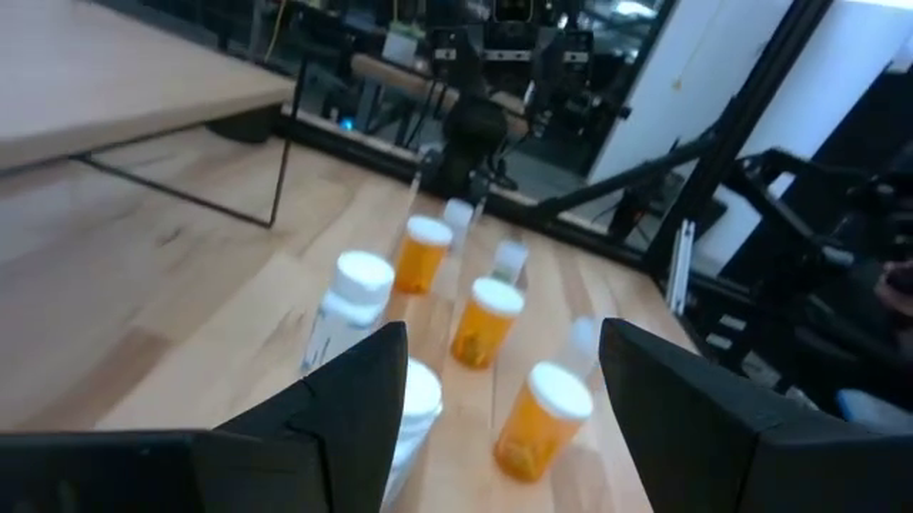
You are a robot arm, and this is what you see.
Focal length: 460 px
Operator: If the gripper were lined up over the white bottle @ (353, 304) but meant to reach the white cap @ (559, 391), which way should it shift in the image, right or left?
Robot: right
Operator: If the white bottle @ (353, 304) were moved across to the opposite side of the gripper, which way would it go in the image, right or left?
Robot: right
